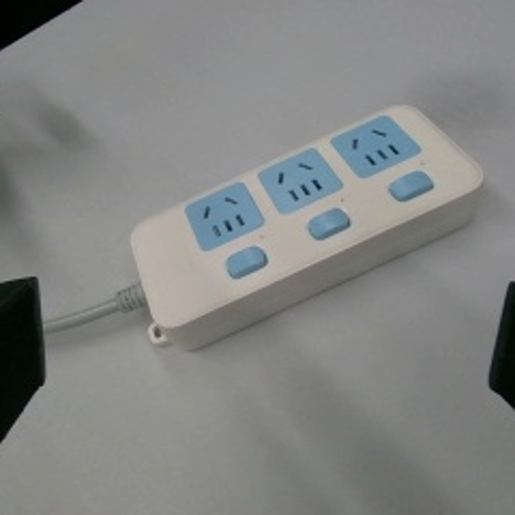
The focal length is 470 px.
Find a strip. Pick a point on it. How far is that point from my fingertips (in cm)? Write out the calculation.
Where the fingertips would meet: pixel (255, 284), depth ≈ 11.2 cm
Strip: pixel (305, 222), depth ≈ 22.2 cm
Forward = object depth - fingertip depth = 22.2 - 11.2 = 11.0 cm
Right of the fingertips ≈ 3.3 cm
Down from the fingertips ≈ -2.3 cm
Total distance = √(forward² + right² + down²) = √(11.0² + 3.3² + (-2.3)²) = 11.7 cm
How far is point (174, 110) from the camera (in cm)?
34.9
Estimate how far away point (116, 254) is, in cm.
28.4
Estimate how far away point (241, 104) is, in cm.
33.1
